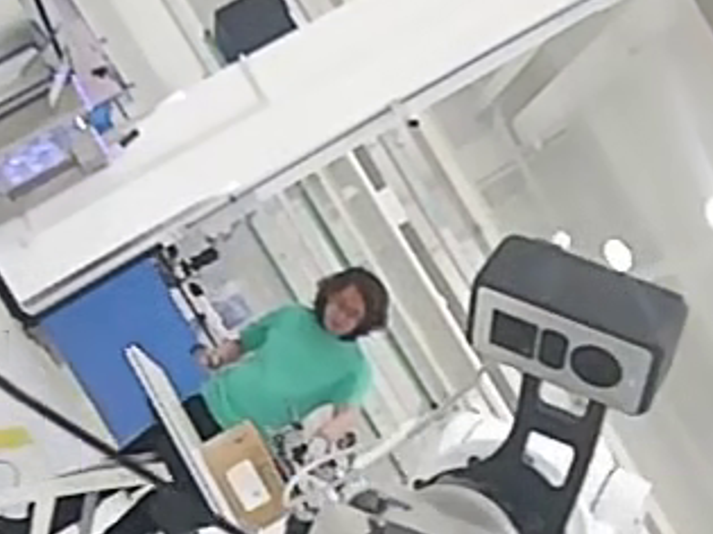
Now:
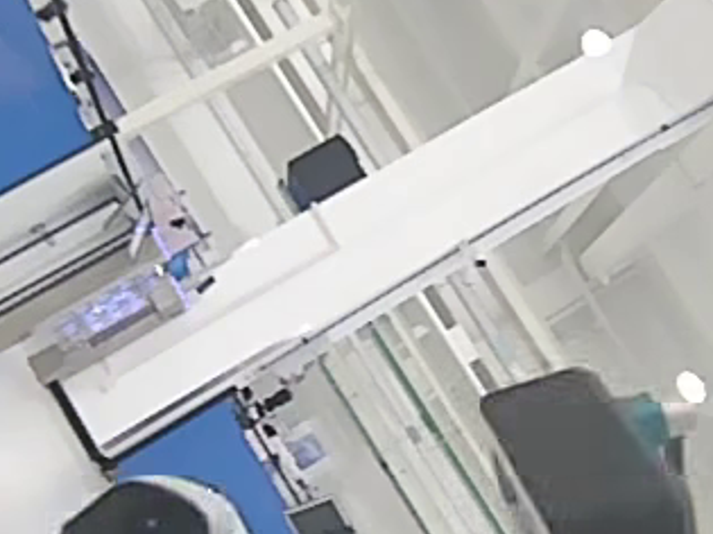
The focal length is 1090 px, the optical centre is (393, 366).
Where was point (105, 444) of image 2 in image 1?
[26, 301]
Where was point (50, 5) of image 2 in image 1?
out of view
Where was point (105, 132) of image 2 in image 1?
out of view
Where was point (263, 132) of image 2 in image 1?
out of view
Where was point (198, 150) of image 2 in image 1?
out of view
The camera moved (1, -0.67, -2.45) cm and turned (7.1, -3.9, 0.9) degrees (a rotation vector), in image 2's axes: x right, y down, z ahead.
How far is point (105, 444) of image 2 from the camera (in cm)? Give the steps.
Match in image 1: (26, 301)
Lens distortion: small
Corrected for the turn = (26, 301) rotated by (-7.1, 3.9, -0.9) degrees = (107, 441)
Parallax in y = 441 - 444 = -3 px, too small to triangulate
Depth: about 486.7 cm
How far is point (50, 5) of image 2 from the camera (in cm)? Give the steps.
Match in image 1: out of view, so can't triangulate
Depth: about 350.1 cm
